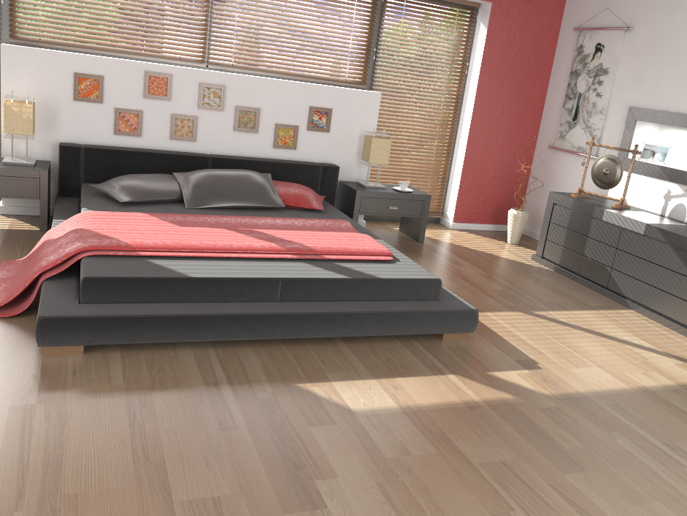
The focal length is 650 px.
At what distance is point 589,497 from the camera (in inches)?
90.6

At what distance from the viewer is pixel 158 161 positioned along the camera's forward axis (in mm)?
4877

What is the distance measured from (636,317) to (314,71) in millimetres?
3244

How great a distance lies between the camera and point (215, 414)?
2.51 m

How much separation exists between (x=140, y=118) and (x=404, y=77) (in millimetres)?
2382

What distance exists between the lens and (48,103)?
4.67 metres

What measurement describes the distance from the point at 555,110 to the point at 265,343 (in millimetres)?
4229

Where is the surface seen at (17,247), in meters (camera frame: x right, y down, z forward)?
(-2.05, -0.07, 4.10)

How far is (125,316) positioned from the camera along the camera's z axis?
9.32 ft

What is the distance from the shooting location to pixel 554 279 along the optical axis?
5.04 metres

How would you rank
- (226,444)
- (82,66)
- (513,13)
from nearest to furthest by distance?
(226,444) → (82,66) → (513,13)

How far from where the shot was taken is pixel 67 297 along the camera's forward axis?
9.65 ft

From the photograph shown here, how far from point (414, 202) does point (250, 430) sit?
339 cm

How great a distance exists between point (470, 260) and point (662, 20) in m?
2.39

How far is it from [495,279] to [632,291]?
950mm

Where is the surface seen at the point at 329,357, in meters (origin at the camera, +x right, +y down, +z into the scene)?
(-0.07, 0.48, 3.14)

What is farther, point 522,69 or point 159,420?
point 522,69

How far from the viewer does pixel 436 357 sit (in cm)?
331

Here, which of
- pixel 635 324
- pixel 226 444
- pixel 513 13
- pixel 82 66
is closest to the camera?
pixel 226 444

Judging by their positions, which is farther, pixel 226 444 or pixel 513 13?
pixel 513 13

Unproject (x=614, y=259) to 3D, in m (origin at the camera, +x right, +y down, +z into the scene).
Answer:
(1.98, 0.01, 4.72)

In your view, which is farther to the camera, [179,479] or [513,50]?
[513,50]

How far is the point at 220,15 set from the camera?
5.22m
